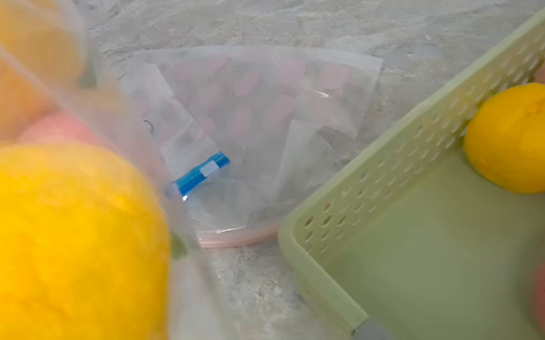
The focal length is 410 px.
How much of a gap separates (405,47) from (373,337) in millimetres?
305

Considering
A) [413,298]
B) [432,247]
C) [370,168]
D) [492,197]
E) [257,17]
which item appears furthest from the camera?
[257,17]

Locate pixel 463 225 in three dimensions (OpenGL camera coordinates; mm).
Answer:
(129, -40, -337)

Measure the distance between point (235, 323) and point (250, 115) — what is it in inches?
6.96

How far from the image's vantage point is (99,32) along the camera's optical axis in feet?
1.622

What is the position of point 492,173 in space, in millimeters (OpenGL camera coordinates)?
(142, -6, -331)

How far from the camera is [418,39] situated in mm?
454

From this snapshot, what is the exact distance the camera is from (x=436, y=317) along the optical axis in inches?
11.82

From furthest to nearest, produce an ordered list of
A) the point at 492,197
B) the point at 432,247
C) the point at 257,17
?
the point at 257,17, the point at 492,197, the point at 432,247

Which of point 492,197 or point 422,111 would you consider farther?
point 492,197

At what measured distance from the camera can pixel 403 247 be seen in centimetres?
32.7

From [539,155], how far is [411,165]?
69 mm

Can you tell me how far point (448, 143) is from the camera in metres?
0.350

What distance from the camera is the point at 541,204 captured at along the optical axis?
346mm

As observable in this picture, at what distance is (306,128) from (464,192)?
0.124m

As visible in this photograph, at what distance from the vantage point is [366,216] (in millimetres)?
321

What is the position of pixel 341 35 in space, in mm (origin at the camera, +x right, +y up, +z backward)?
(60, 122, -461)

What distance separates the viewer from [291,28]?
0.472 meters

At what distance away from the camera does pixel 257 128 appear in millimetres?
381

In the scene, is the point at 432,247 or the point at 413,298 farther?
the point at 432,247

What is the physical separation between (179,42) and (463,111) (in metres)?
0.289

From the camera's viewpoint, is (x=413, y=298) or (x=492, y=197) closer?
(x=413, y=298)

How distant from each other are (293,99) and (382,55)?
0.106 metres
